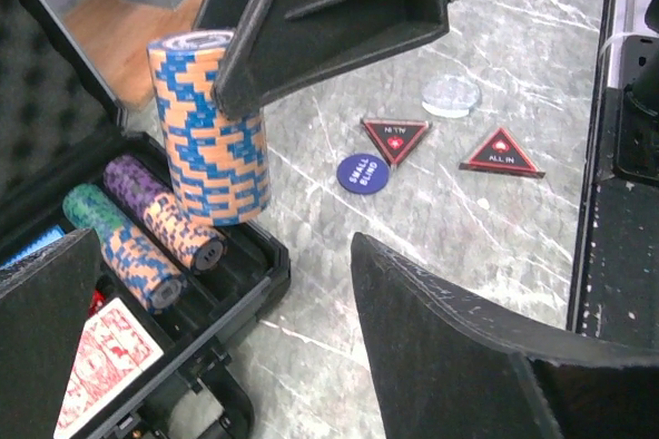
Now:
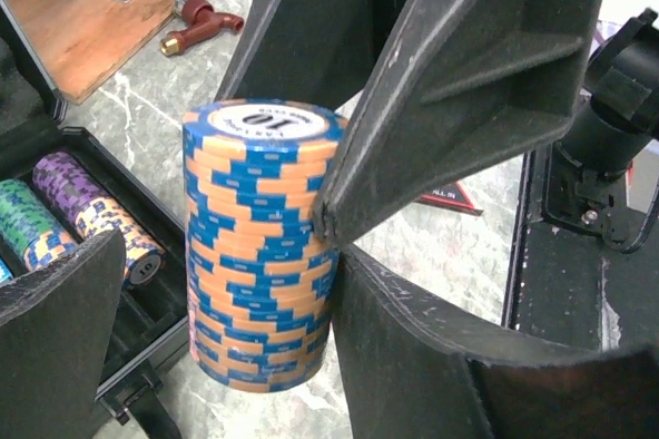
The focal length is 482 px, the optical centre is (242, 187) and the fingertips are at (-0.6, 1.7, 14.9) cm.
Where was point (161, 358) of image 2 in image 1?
[228, 334]
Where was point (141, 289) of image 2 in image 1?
[208, 273]
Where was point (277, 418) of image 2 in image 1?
[342, 386]
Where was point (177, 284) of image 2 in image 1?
[240, 268]
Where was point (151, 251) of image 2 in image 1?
[213, 238]
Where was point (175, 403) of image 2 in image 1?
[245, 375]
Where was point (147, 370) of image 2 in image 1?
[215, 345]
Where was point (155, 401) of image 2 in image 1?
[225, 373]
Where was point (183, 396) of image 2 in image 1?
[252, 368]
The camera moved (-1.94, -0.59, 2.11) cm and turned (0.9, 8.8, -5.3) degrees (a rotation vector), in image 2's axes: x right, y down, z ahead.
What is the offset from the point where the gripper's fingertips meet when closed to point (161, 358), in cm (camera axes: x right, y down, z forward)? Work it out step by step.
Match in image 1: (228, 334)
Lens distortion: small
Corrected for the turn = (228, 334) rotated by (-0.9, -8.8, 5.3) degrees = (138, 340)
Disparity in x = 138 - 161 = -23 px
Pixels from centre = 138 - 242 = -104 px
Depth = (focal length · move right - pixels from centre · move ahead) / disparity = (482 · (-1.94) - (-104) · 2.11) / (-23) = (-935.08 - (-219.44)) / (-23) = -715.64 / (-23) = 31.1 cm
Right of the camera = (x - centre x) · depth / focal length = (161 - 242) · 31.1 / 482 = -5.2 cm
Down from the camera = (y - centre y) · depth / focal length = (358 - 187) · 31.1 / 482 = 11.0 cm
Offset = (right, down, depth) - fingertips = (-5.2, 11.0, 31.1) - (-0.6, 1.7, 14.9) = (-4.6, 9.3, 16.2) cm
Would the fingertips close on that exact spot? no
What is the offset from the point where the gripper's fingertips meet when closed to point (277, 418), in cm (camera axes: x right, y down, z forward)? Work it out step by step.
Match in image 1: (342, 386)
Lens distortion: small
Corrected for the turn = (342, 386) rotated by (-0.9, -8.8, 5.3) degrees = (248, 396)
Disparity in x = 248 - 277 = -29 px
Pixels from centre = 248 - 242 = 6 px
Depth = (focal length · move right - pixels from centre · move ahead) / disparity = (482 · (-1.94) - 6 · 2.11) / (-29) = (-935.08 - 12.66) / (-29) = -947.74 / (-29) = 32.7 cm
Right of the camera = (x - centre x) · depth / focal length = (277 - 242) · 32.7 / 482 = 2.4 cm
Down from the camera = (y - centre y) · depth / focal length = (418 - 187) · 32.7 / 482 = 15.7 cm
Offset = (right, down, depth) - fingertips = (2.4, 15.7, 32.7) - (-0.6, 1.7, 14.9) = (3.0, 14.0, 17.8) cm
Would the fingertips close on that exact spot? no
